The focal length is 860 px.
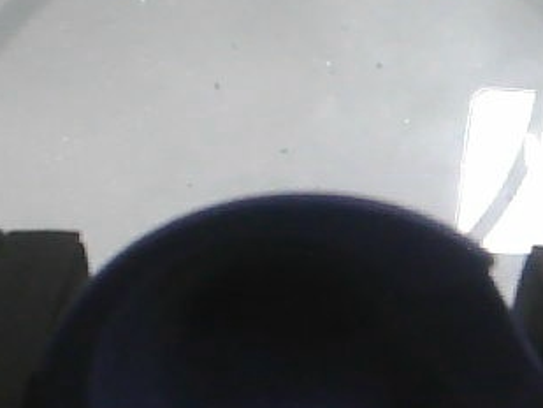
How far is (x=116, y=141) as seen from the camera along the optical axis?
0.19m

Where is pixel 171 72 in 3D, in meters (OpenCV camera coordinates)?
(-0.022, -0.029, 0.187)

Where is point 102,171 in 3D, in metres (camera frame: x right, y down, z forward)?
(-0.038, -0.007, 0.195)

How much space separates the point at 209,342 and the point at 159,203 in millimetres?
103

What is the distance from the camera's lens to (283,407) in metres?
0.10

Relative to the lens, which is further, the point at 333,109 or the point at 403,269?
the point at 333,109

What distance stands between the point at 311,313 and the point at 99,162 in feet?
0.35

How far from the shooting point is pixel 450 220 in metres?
0.20

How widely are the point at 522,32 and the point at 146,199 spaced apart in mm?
93

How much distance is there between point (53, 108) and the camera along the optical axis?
18.9 centimetres

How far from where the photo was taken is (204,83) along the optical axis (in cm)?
18.8

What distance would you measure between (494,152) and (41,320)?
13.2 cm

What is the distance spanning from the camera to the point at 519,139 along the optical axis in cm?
19.7

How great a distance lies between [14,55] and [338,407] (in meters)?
0.12

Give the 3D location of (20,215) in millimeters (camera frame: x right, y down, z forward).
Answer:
(-56, 2, 197)

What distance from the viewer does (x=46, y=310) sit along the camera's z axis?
0.09 metres

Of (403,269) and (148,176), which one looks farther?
(148,176)

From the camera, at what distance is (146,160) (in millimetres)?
195

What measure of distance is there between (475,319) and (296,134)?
10.9cm

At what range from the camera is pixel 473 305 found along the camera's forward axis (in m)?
0.09

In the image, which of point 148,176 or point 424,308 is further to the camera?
point 148,176
